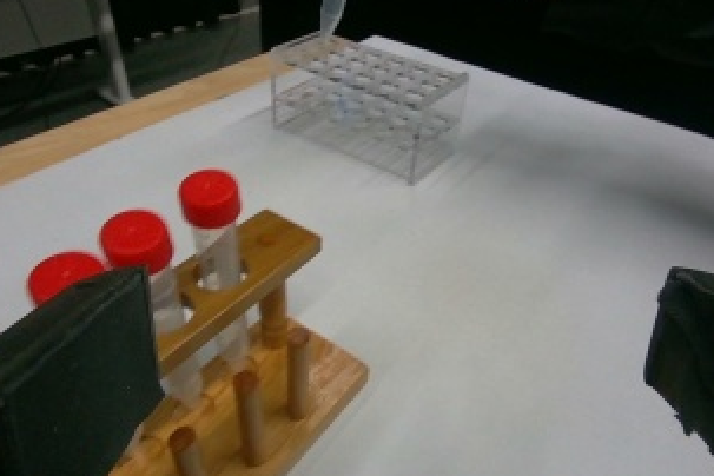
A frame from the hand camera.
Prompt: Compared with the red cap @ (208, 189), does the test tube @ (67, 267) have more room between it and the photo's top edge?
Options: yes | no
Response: yes

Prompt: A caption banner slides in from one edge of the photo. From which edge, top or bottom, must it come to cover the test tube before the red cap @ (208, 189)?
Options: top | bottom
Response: bottom

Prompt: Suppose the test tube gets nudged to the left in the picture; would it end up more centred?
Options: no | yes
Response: no

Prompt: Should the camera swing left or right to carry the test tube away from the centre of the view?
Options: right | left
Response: right

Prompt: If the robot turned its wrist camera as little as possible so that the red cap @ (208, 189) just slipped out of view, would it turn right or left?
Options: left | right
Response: right

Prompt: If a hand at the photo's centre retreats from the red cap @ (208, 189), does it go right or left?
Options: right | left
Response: right

